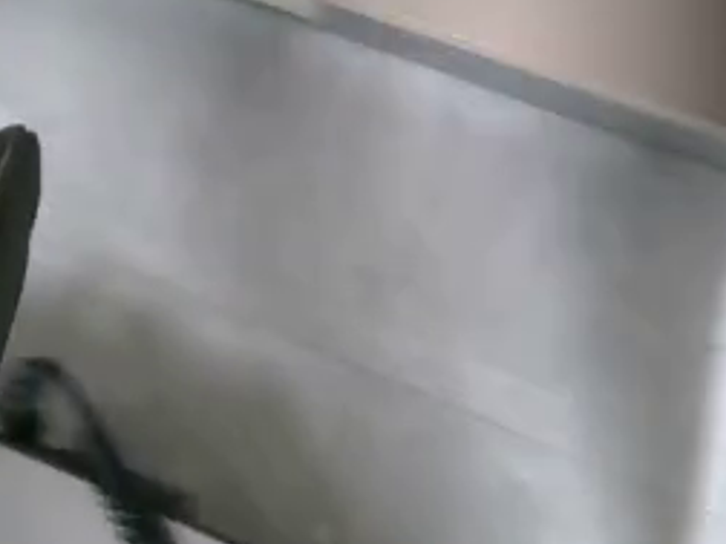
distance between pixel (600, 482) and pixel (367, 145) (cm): 32.3
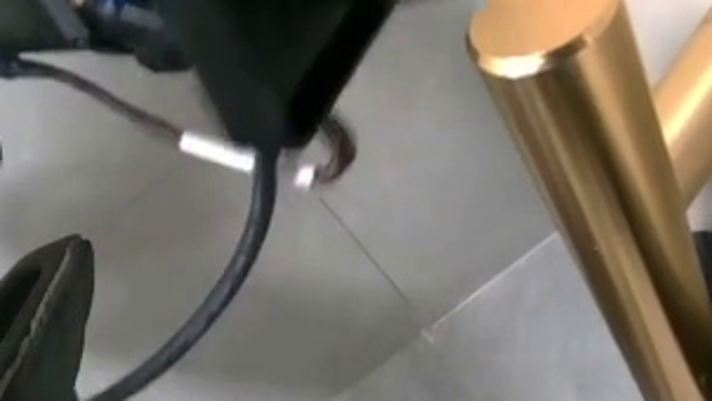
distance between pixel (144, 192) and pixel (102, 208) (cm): 3.8
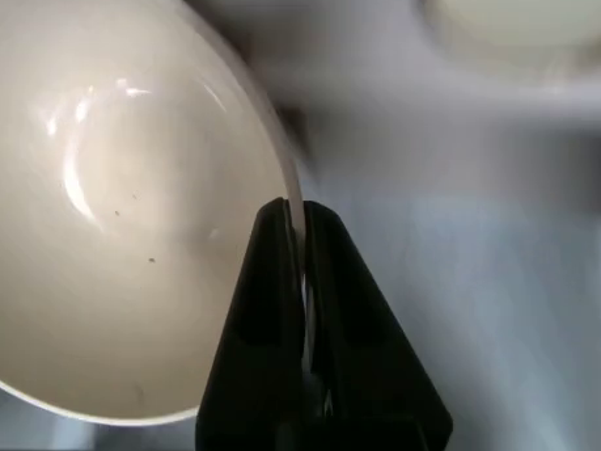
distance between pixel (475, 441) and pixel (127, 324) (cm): 61.2
